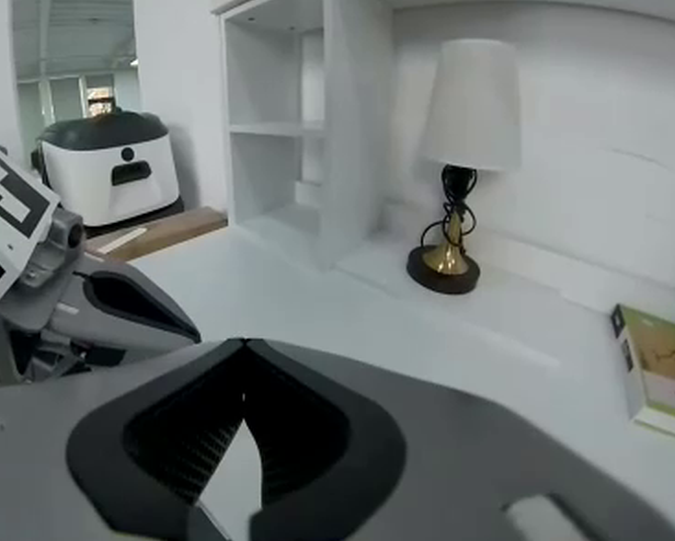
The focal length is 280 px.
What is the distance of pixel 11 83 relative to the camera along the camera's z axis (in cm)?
55.2

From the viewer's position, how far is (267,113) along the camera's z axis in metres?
0.577

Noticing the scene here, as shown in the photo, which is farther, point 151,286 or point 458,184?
point 458,184

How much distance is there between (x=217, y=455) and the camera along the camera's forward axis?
0.097m

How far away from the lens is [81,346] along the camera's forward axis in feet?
0.407

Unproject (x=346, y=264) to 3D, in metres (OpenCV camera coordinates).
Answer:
(0.018, -0.012, 0.545)

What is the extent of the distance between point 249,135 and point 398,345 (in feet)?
1.700

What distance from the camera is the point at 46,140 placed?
1.882ft

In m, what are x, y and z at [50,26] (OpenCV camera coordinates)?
(-3.563, -3.086, 1.404)

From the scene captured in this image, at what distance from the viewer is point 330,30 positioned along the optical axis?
308 mm

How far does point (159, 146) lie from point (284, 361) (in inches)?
45.17

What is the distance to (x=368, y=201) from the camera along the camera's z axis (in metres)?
0.576

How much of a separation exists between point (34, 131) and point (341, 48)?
5898 mm

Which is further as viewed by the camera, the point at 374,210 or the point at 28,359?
the point at 374,210

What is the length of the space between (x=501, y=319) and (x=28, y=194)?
1.898 ft

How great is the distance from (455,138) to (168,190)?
1.067 meters

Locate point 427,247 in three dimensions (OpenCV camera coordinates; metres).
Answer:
(0.178, -0.041, 0.565)

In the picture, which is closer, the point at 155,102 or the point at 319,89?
the point at 319,89

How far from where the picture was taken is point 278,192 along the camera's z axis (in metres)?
0.717

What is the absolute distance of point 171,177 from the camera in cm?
98.4

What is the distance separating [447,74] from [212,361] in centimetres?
43.6

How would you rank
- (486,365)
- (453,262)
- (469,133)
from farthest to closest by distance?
(453,262)
(486,365)
(469,133)

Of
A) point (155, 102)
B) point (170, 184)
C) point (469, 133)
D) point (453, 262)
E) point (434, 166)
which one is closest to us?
point (469, 133)
